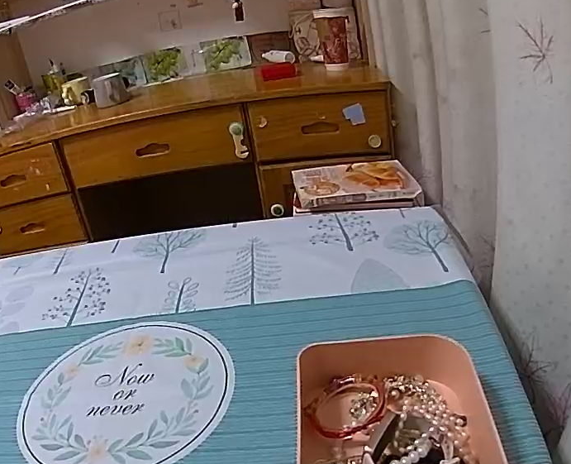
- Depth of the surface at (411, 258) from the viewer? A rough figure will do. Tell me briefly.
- Close to 55 cm.
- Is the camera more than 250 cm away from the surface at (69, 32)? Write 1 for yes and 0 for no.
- 0
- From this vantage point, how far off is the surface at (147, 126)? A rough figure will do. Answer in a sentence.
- It's 121 cm away.
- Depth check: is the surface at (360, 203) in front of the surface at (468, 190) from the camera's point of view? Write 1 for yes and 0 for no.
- 0
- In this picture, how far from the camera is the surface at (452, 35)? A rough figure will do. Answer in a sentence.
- The surface at (452, 35) sits about 66 cm away.
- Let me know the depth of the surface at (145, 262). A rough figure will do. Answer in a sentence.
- It's 62 cm away.
